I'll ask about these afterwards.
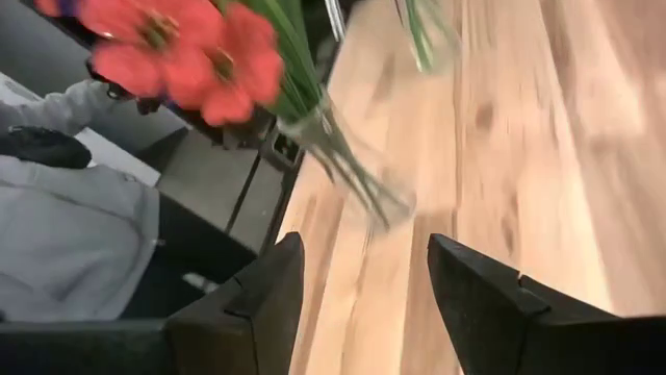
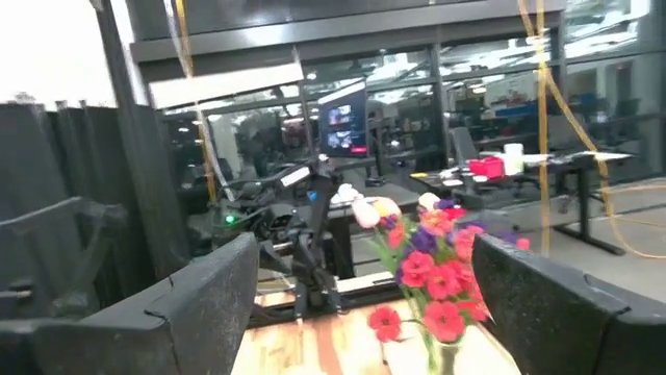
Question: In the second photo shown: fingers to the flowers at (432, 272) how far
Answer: ~292 millimeters

